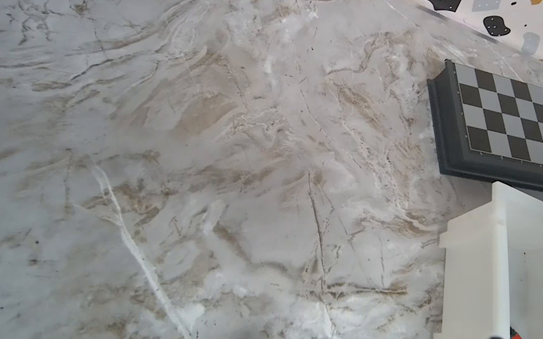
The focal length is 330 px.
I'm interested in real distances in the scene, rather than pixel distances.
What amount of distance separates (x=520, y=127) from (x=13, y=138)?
48.9 centimetres

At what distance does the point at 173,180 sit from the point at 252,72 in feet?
0.439

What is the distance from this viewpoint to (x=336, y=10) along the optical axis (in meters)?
0.413

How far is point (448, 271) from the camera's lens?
0.949 feet

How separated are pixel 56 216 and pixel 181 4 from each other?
226mm

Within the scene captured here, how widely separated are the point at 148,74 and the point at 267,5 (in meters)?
0.158

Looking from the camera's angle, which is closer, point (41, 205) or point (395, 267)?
point (41, 205)

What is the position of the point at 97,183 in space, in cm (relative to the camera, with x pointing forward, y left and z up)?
(28.4, 13.3, -1.0)

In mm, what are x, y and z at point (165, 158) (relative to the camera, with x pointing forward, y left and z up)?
(302, 87, 9)

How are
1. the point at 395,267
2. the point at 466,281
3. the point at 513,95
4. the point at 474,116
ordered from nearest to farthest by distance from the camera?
the point at 466,281, the point at 395,267, the point at 474,116, the point at 513,95

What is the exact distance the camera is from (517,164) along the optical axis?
0.332m

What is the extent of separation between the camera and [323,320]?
0.898ft

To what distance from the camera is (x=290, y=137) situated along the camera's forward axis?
1.092ft

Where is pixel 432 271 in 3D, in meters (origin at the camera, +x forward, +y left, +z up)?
(0.307, -0.159, -0.094)

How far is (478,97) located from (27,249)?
1.439 feet

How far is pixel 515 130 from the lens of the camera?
350 millimetres

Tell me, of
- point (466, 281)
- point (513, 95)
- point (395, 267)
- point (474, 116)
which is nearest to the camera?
point (466, 281)

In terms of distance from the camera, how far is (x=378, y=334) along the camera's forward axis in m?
0.277

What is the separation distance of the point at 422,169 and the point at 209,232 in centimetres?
23.2

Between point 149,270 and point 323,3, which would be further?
point 323,3

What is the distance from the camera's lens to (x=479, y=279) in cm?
24.8

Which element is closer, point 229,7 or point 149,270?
point 149,270

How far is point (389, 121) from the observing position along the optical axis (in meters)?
0.365
